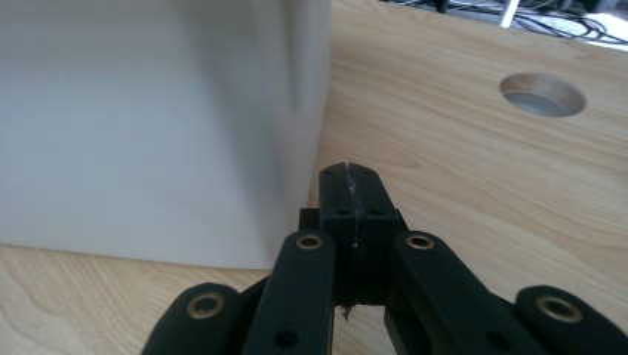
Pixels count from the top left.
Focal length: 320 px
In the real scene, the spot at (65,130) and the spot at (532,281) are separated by seventeen centimetres, point to point.
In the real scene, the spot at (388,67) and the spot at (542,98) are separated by eleven centimetres, point to point.
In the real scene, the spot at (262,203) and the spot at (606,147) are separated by twenty centimetres, point to point.
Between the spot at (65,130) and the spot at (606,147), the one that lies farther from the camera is the spot at (606,147).
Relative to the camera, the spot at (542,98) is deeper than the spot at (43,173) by thirteen centimetres.
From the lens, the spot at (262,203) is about nine centimetres away.
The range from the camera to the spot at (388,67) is twenty-four centimetres.
